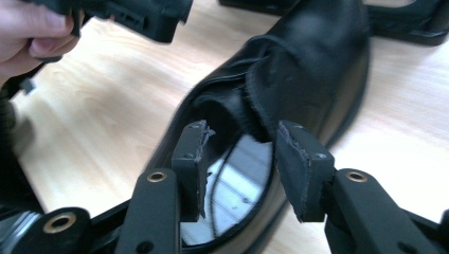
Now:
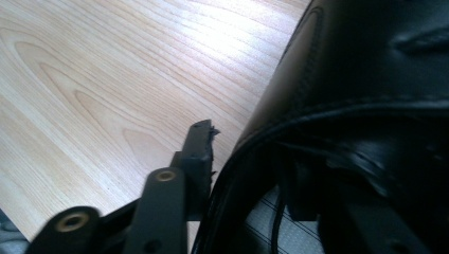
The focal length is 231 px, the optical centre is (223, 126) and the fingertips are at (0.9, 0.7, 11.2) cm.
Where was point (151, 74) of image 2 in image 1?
[161, 114]
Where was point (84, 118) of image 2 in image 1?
[115, 140]
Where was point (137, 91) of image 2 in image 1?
[151, 123]
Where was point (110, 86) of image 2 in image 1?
[135, 121]
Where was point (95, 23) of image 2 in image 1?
[133, 87]
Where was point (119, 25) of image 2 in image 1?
[146, 88]
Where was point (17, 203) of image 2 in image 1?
[55, 199]
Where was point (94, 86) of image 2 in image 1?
[125, 121]
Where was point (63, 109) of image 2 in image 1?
[103, 136]
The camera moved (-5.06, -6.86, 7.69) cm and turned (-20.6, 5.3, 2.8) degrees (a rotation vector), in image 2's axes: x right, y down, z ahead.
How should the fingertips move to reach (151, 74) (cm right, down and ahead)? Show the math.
Match in image 1: (161, 114)
Lens distortion: small
With the camera's turn undone = (161, 114) rotated by (20.6, -5.3, -2.8) degrees = (128, 27)
Disparity in y = 27 - 74 = -47 px
Pixels from centre = 27 - 126 = -99 px
Depth = (focal length * move down - pixels from centre * move ahead) / disparity = (231 * (-6.86) - (-99) * 7.69) / (-47) = (-1584.66 - (-761.31)) / (-47) = -823.35 / (-47) = 17.5 cm
Right of the camera = (x - centre x) * depth / focal length = (151 - 223) * 17.5 / 231 = -5.5 cm
Down from the camera = (y - centre y) * depth / focal length = (74 - 126) * 17.5 / 231 = -3.9 cm
From the fingertips = (right, down, depth) - fingertips = (-5.5, -3.9, 17.5) - (0.9, 0.7, 11.2) = (-6.4, -4.6, 6.3) cm
Between the fingers? no
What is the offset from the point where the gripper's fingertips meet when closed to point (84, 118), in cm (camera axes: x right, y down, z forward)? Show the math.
Match in image 1: (115, 140)
Lens distortion: small
With the camera's turn undone = (115, 140) rotated by (20.6, -5.3, -2.8) degrees = (81, 60)
Disparity in y = 60 - 118 = -58 px
Pixels from centre = 60 - 126 = -66 px
Depth = (focal length * move down - pixels from centre * move ahead) / disparity = (231 * (-6.86) - (-66) * 7.69) / (-58) = (-1584.66 - (-507.54)) / (-58) = -1077.12 / (-58) = 18.6 cm
Right of the camera = (x - centre x) * depth / focal length = (84 - 223) * 18.6 / 231 = -11.2 cm
Down from the camera = (y - centre y) * depth / focal length = (118 - 126) * 18.6 / 231 = -0.6 cm
From the fingertips = (right, down, depth) - fingertips = (-11.2, -0.6, 18.6) - (0.9, 0.7, 11.2) = (-12.1, -1.3, 7.4) cm
Between the fingers? no
